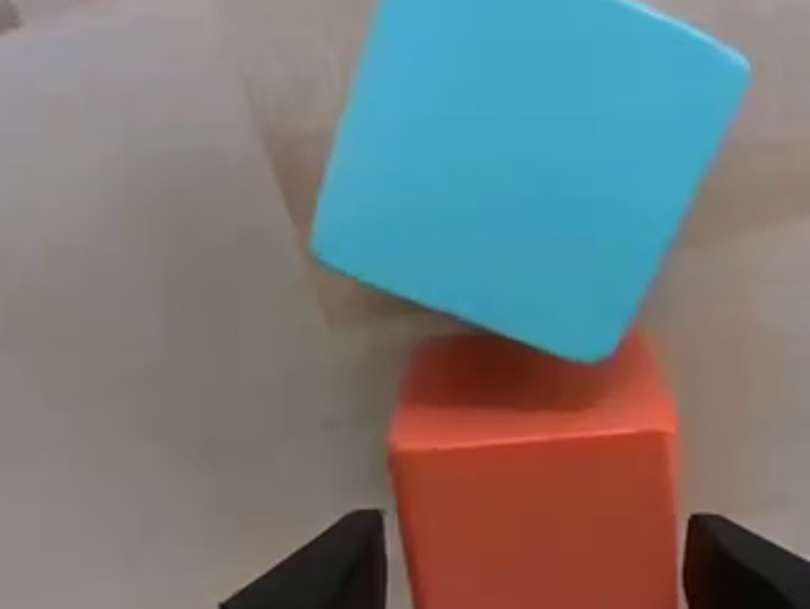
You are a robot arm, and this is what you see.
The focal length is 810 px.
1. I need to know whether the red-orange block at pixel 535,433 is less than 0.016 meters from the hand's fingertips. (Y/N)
N
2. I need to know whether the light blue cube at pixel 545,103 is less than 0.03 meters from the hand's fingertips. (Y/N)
N
